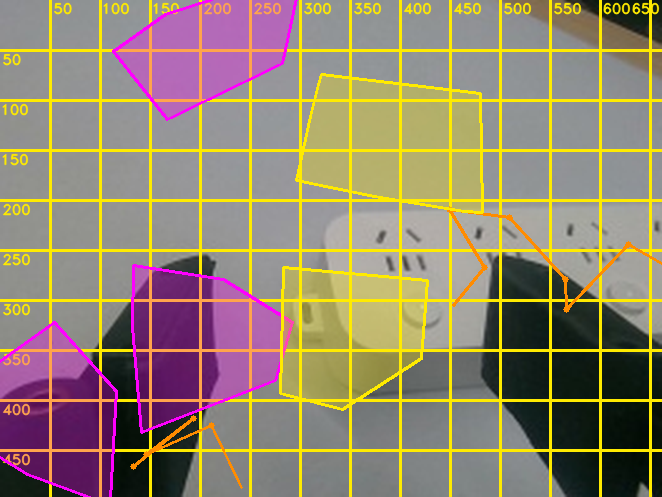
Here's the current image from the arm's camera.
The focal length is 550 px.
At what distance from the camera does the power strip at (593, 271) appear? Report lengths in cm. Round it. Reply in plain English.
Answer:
Roughly 22cm.
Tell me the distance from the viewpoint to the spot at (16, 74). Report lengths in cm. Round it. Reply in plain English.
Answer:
About 31cm from the camera.
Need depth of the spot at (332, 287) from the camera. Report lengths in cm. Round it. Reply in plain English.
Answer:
I'd estimate 20cm.
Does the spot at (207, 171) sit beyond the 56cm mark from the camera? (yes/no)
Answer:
no
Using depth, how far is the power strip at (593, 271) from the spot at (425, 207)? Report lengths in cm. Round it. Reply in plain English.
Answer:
They're about 9cm apart.
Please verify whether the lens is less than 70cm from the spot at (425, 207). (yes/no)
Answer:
yes
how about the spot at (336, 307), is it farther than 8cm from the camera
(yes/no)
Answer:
yes
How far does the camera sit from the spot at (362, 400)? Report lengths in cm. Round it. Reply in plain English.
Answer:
21cm.
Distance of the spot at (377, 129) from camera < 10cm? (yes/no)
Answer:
no
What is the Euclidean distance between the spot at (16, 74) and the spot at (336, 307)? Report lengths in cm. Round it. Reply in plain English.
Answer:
~25cm
